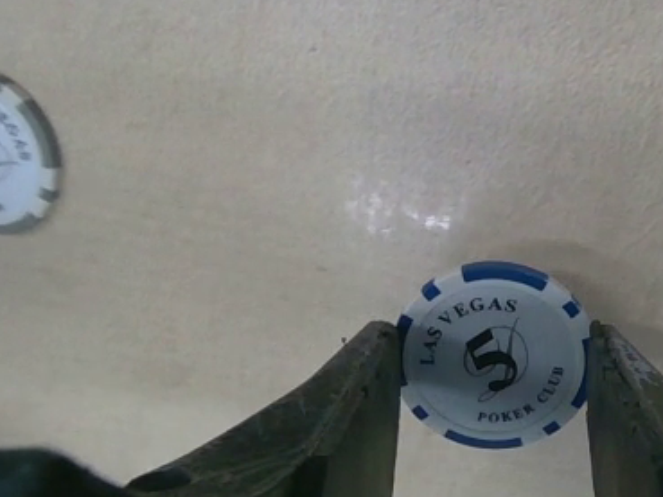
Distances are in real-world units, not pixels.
| Euclidean pixel (453, 101)–pixel (2, 250) | 0.125 metres. |
| distance camera to pixel (2, 250) | 0.217 metres. |
| pixel (223, 311) depth (from camera) | 0.196 metres. |
| pixel (529, 167) camera depth | 0.153 metres. |
| pixel (627, 92) z-depth | 0.140 metres. |
| depth to pixel (442, 198) | 0.163 metres. |
| pixel (105, 148) distance from lens | 0.193 metres. |
| real distance pixel (223, 311) to pixel (105, 148) | 0.046 metres. |
